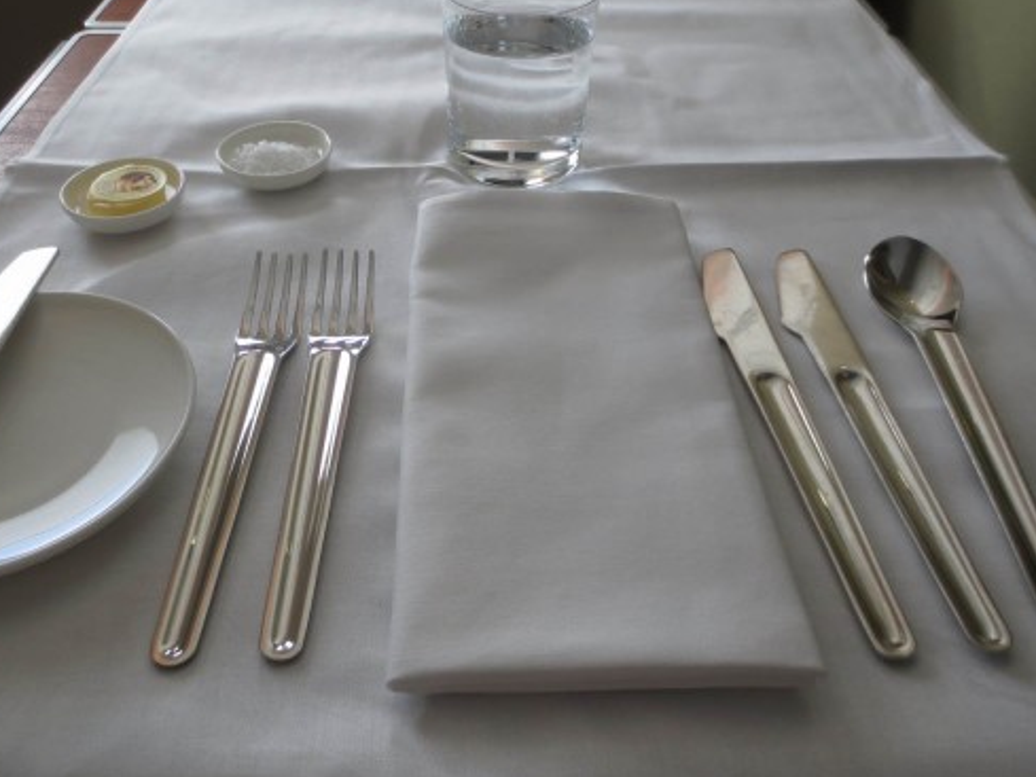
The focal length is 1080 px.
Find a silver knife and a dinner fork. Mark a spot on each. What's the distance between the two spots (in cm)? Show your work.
Silver knife: at (804, 454), depth ≈ 37.7 cm
Dinner fork: at (229, 452), depth ≈ 37.7 cm
Offset in the image plane ≈ 20.0 cm
Depth offset = 37.7 − 37.7 = 0.0 cm
Total distance = √(offset in the image plane² + depth offset²) = √(20.0² + 0.0²) = 20.0 cm
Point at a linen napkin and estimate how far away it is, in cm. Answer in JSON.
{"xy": [575, 462], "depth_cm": 36.1}
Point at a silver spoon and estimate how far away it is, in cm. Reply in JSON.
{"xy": [969, 405], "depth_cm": 39.1}
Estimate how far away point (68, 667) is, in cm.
32.2
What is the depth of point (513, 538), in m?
0.339
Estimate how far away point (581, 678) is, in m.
0.308
